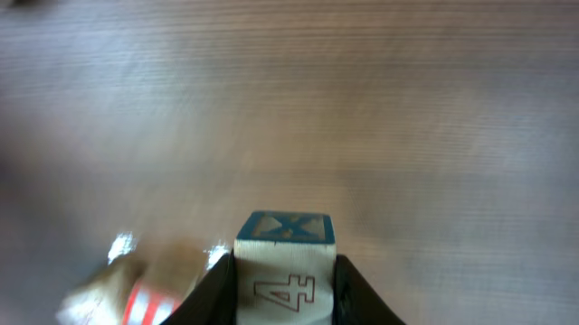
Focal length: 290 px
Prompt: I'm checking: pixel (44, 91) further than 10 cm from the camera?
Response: yes

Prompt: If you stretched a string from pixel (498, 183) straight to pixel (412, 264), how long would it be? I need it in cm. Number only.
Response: 6.5

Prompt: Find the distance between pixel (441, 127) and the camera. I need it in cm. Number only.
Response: 15.4

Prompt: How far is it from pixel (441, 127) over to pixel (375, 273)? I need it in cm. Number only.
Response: 9.4

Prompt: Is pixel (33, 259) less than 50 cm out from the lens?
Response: yes

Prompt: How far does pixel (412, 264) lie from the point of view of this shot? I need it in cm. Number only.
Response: 17.5

